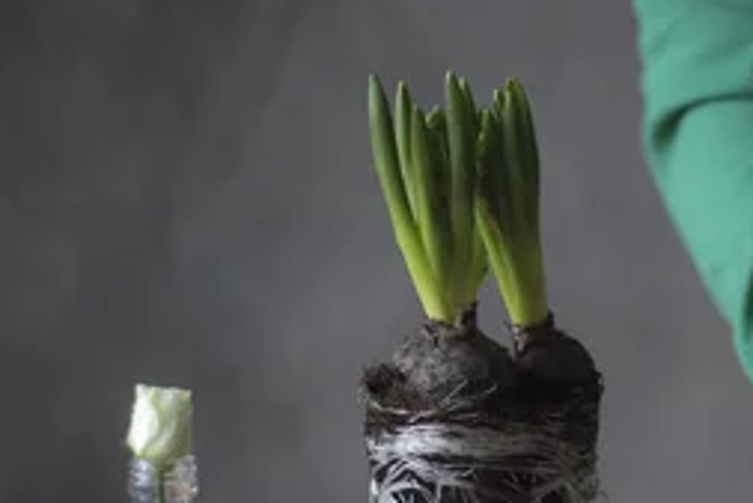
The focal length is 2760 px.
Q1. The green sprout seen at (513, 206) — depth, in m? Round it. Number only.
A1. 1.17

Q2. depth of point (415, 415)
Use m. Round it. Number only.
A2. 1.14

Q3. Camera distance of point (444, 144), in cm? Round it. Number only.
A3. 116

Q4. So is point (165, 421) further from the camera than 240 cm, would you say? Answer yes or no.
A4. no

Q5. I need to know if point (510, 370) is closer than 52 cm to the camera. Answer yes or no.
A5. no

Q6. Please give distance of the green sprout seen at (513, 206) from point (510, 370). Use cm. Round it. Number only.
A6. 8

